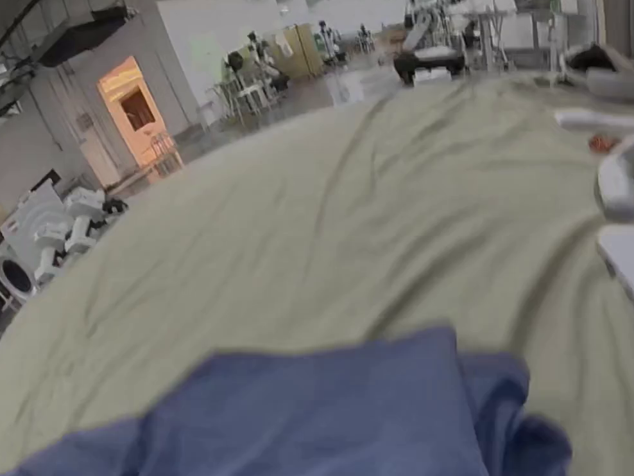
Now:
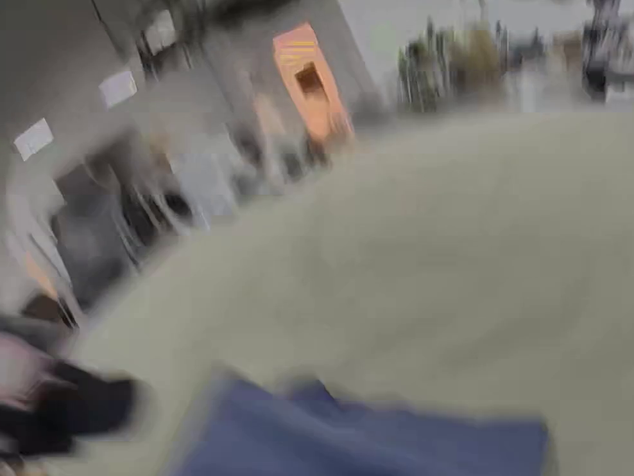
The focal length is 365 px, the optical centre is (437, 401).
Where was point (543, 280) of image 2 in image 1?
[210, 277]
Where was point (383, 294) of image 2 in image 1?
[128, 317]
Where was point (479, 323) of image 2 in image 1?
[168, 319]
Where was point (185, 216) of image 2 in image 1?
[25, 286]
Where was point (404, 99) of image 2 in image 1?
[227, 115]
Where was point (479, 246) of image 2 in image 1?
[187, 264]
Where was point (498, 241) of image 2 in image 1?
[198, 256]
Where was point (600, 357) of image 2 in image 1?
[220, 317]
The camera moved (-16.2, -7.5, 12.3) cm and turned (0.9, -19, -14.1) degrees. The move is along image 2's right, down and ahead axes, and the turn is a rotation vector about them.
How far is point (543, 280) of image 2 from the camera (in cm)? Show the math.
Same point in image 1: (210, 277)
Lens distortion: too large to triangulate
Depth ≈ 25.4 cm
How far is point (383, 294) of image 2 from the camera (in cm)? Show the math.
Same point in image 1: (128, 317)
Lens distortion: too large to triangulate
Depth ≈ 30.0 cm
